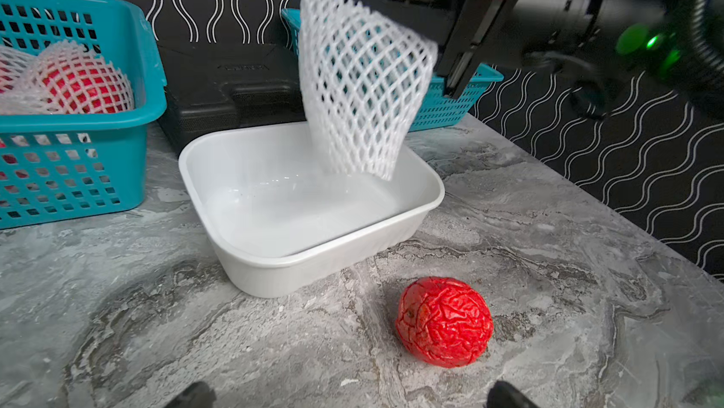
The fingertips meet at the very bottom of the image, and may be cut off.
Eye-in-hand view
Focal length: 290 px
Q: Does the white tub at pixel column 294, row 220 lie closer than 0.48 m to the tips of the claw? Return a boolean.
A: True
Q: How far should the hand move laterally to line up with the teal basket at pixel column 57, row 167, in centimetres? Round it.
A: left: 21
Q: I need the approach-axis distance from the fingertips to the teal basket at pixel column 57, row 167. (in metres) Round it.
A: 0.14
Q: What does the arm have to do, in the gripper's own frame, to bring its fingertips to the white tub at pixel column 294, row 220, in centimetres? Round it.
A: left: 6 / down: 4 / forward: 22
